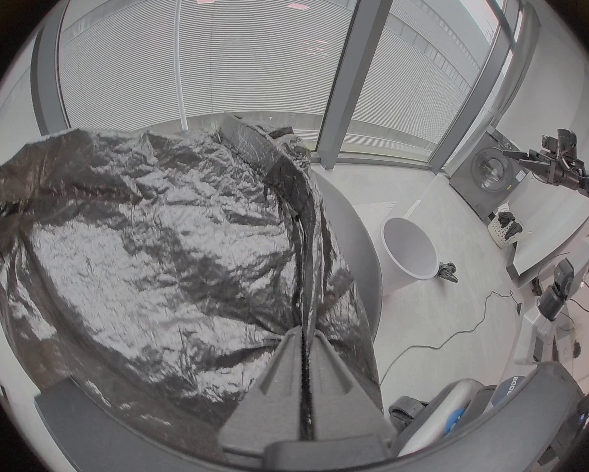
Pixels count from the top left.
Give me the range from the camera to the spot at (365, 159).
46.4 inches

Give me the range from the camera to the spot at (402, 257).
23.2 inches

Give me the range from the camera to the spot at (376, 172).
45.9 inches

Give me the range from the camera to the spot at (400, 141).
47.2 inches

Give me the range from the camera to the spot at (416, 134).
45.9 inches

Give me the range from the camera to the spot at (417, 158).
57.1 inches

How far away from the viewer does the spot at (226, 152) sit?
6.7 inches

